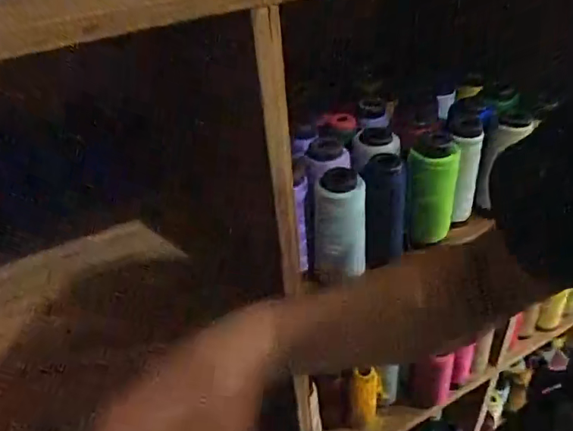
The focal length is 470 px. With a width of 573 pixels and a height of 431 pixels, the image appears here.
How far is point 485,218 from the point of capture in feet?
1.642

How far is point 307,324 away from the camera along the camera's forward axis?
0.467m

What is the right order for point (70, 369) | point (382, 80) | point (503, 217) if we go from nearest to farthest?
point (70, 369) → point (382, 80) → point (503, 217)

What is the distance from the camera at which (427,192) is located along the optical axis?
43.5cm

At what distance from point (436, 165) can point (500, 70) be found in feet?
0.635

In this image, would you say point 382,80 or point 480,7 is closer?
point 480,7

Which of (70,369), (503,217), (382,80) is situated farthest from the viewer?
(503,217)

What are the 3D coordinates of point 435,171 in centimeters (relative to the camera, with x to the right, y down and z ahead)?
(13.3, -3.9, 42.2)

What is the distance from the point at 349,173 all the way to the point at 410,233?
0.104 metres

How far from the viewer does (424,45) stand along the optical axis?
0.422 m

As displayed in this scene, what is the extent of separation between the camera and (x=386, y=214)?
1.451 feet

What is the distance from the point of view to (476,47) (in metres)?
0.470

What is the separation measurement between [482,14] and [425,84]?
8.7 centimetres

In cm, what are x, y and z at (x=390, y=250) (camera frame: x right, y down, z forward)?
(10.3, 3.5, 46.9)

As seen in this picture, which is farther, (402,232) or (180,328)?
(402,232)

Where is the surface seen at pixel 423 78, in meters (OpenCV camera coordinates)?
(0.139, -0.139, 0.483)

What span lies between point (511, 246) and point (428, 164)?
170mm

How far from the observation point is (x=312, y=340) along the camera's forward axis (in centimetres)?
47.8

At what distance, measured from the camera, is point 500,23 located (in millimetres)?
460

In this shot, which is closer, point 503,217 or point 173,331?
point 173,331

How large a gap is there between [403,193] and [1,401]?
377 mm

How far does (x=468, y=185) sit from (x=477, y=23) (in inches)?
6.01

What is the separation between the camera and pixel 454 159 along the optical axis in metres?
0.425
